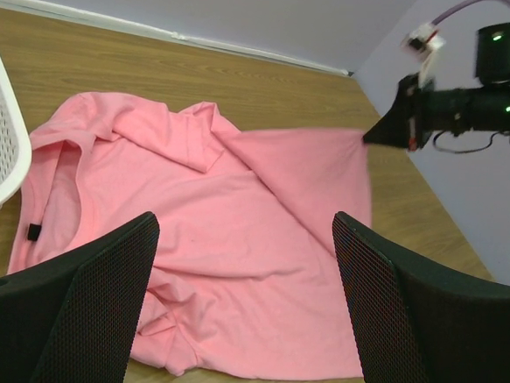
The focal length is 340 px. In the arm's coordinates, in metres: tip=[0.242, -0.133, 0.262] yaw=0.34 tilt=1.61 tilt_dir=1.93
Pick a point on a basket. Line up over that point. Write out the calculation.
Basket: at (3, 150)
Where the gripper would land: (125, 354)
Error right in the picture ≈ -0.163 m
Error up in the picture ≈ 0.152 m
Picture right, in the arm's axes = (cos(yaw), sin(yaw)) = (cos(0.34), sin(0.34)) = (0.943, 0.333)
Picture up, in the arm's axes = (-sin(yaw), cos(yaw)) = (-0.333, 0.943)
Move = error right × picture right + error up × picture up = -0.163 × (0.943, 0.333) + 0.152 × (-0.333, 0.943) = (-0.204, 0.089) m
Goal = tip + move = (0.242, -0.133) + (-0.204, 0.089) = (0.038, -0.044) m
Distance to move = √((-0.204)² + 0.089²) = 0.223 m
Lined up to begin with (within 0.02 m)? 0.223 ≥ 0.02, so no
